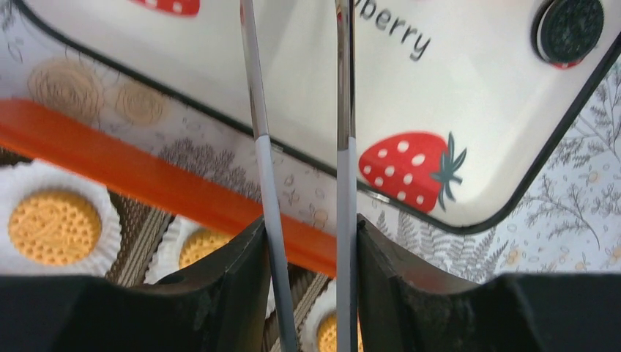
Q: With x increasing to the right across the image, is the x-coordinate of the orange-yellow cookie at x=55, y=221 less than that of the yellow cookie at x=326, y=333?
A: yes
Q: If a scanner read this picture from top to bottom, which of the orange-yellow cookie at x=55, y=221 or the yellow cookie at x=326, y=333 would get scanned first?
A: the orange-yellow cookie
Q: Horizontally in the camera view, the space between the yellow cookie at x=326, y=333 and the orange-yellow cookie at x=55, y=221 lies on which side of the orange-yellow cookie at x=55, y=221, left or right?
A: right
